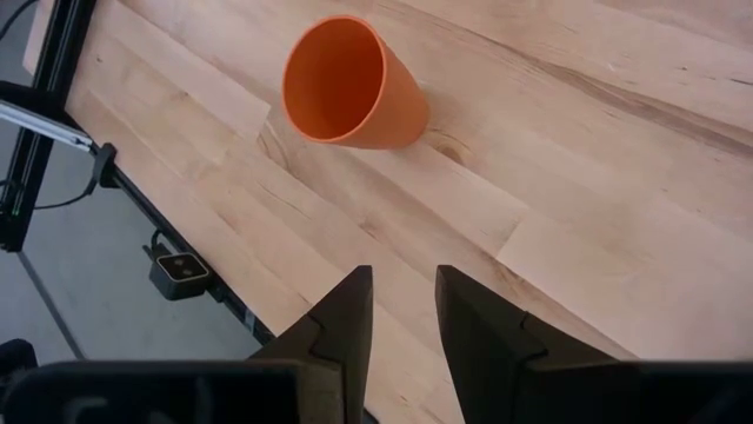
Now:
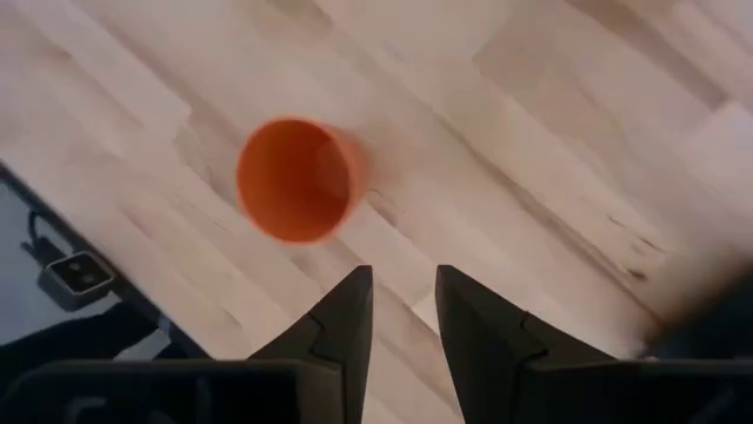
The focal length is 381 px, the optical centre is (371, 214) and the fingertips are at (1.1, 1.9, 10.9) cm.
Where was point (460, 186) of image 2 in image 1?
[524, 99]
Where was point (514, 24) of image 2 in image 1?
out of view
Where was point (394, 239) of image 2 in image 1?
[464, 178]
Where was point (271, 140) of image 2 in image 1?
[314, 63]
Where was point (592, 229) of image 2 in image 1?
[710, 101]
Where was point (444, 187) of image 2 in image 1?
[506, 106]
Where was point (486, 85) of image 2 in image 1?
out of view
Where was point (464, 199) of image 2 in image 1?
[532, 112]
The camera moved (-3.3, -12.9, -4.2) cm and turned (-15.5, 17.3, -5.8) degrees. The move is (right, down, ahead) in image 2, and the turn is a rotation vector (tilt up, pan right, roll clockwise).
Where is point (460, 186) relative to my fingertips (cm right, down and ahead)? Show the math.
Same point in image 1: (524, 99)
Lens distortion: small
Without the rotation = (524, 99) rotated by (15.5, -17.3, 5.8) degrees = (428, 0)
Disparity in y = 0 − 186 = -186 px
Pixels from centre = 0 − 214 = -214 px
Depth = (focal length × move down − pixels from centre × move ahead) / disparity = (381 × (-12.9) − (-214) × (-4.2)) / (-186) = (-4914.9 − 898.8) / (-186) = -5813.7 / (-186) = 31.3 cm
Right of the camera = (x − centre x) × depth / focal length = (460 − 371) × 31.3 / 381 = 7.3 cm
Down from the camera = (y − centre y) × depth / focal length = (186 − 214) × 31.3 / 381 = -2.3 cm
Offset = (right, down, depth) − fingertips = (7.3, -2.3, 31.3) − (1.1, 1.9, 10.9) = (6.2, -4.2, 20.4) cm
Is that point where the fingertips would close? no
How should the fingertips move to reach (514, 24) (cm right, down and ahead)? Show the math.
Same point in image 1: out of view, so can't triangulate
Estimated depth ≈ 28.2 cm
Right of the camera ≈ 10.7 cm
Down from the camera ≈ -14.2 cm
Offset = (right, down, depth) − fingertips = (10.7, -14.2, 28.2) − (1.1, 1.9, 10.9) = (9.6, -16.1, 17.3) cm
Is that point where the fingertips would close? no
